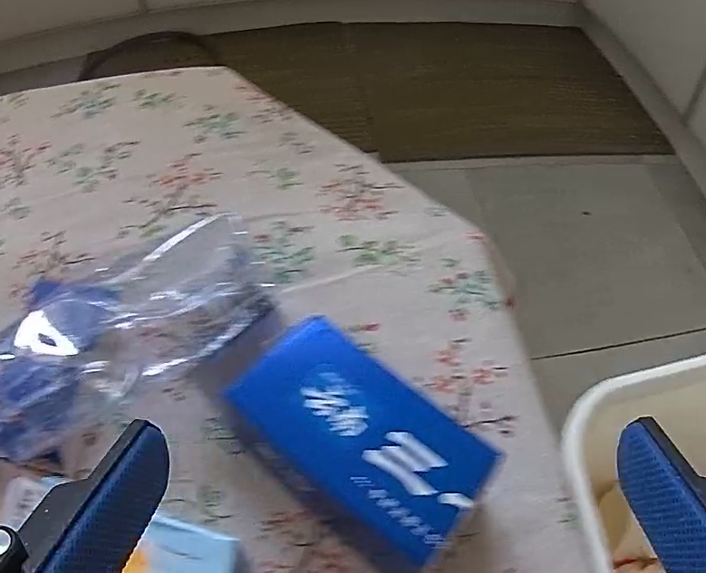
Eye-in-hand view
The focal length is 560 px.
The difference in camera distance, the spot at pixel (x=669, y=324) minus the spot at pixel (x=472, y=497), is 39 cm.
In the real scene, the spot at pixel (x=652, y=302) and the spot at pixel (x=472, y=497) are separated by 52 cm, point to point.
Of the spot at pixel (x=122, y=121) and the spot at pixel (x=353, y=77), nearest the camera position is the spot at pixel (x=122, y=121).
From the lens, the spot at pixel (x=188, y=195) is about 34 cm away.
Relative to the camera, the spot at pixel (x=6, y=73) sits at a depth of 88 cm.
From the viewpoint of this photo, the spot at pixel (x=652, y=302) is 60 cm away.
The actual distance between the spot at pixel (x=6, y=73) and the spot at pixel (x=669, y=324) is close to 119 cm.
